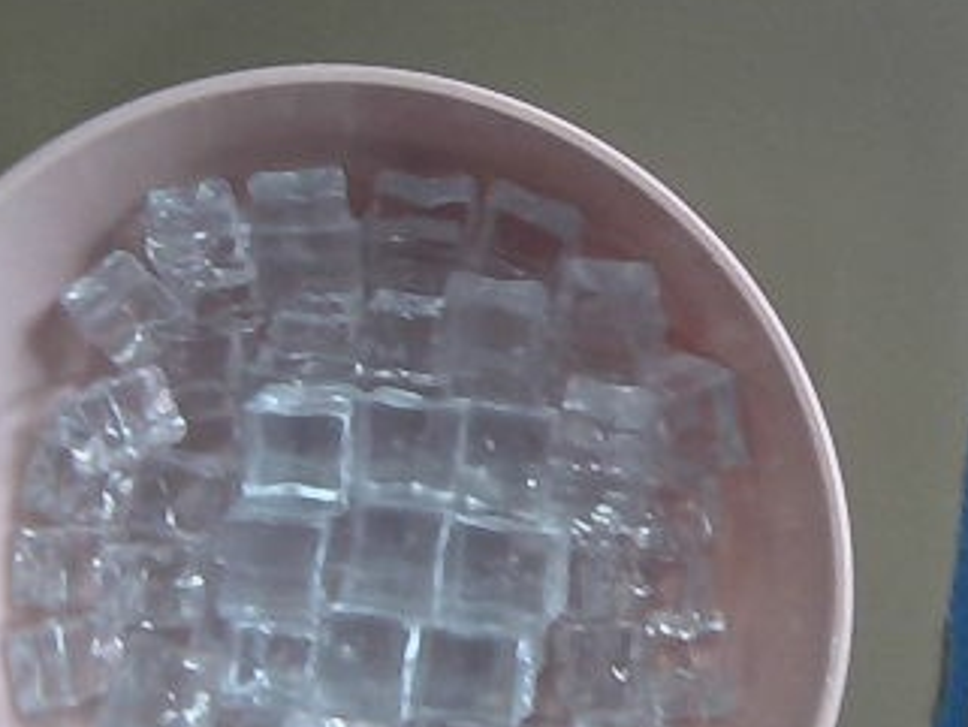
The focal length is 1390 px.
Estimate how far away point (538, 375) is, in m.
0.31
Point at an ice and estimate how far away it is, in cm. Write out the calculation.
Pixel: (122, 309)
Endpoints: (88, 275), (159, 346)
Size in pixels = sqrt((159 - 88)^2 + (346 - 275)^2) = 100 px
Physical size: about 2.2 cm
Depth = focal length * physical size / size in pixels = 1390 * 2.2 / 100 = 30.6 cm
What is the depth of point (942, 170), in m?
0.36
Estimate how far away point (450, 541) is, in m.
0.31
